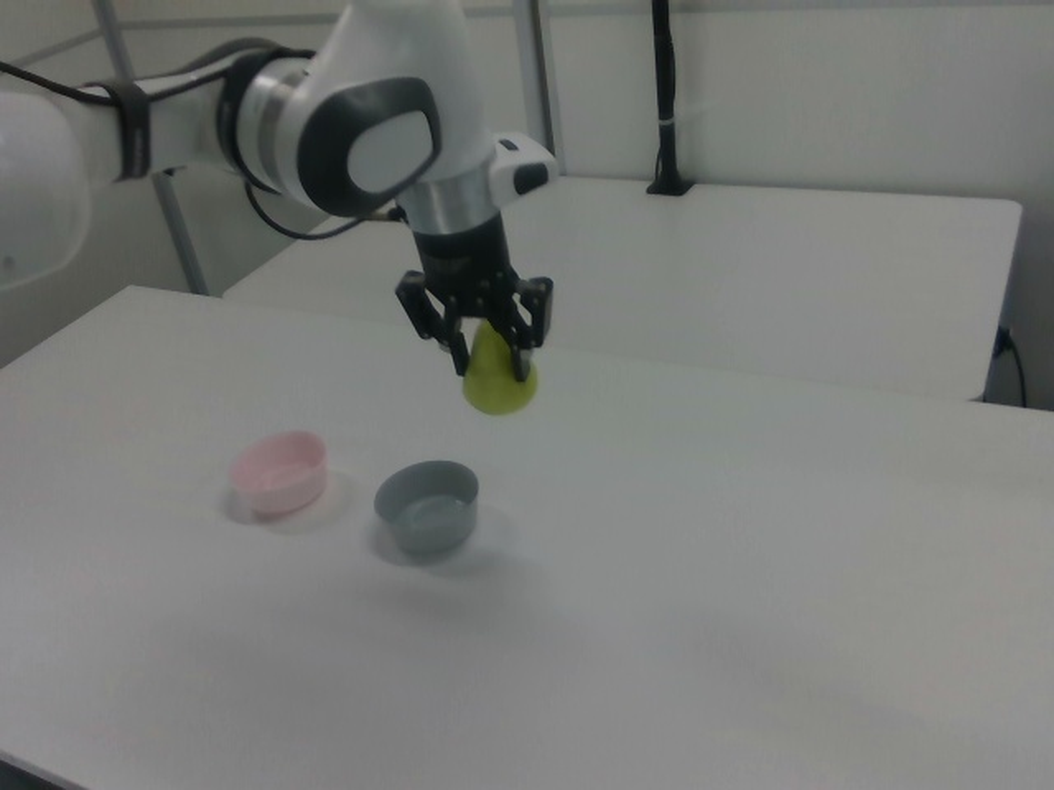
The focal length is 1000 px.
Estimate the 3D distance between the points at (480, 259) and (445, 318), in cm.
8.9
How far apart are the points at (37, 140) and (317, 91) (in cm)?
18.9
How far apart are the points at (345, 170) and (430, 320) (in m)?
0.26
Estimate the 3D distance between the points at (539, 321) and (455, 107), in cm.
20.7
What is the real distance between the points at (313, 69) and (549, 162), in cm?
20.5
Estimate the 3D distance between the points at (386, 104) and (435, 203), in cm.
10.8
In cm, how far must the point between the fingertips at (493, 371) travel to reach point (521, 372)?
3.5
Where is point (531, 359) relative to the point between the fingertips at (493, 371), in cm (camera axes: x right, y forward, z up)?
3.5, -2.1, 1.0
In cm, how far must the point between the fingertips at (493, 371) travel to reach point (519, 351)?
4.8
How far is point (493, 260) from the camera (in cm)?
81.6
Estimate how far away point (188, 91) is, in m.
0.70
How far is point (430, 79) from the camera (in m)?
0.69
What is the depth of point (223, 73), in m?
0.71
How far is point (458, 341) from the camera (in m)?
0.91
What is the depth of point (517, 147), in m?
0.80
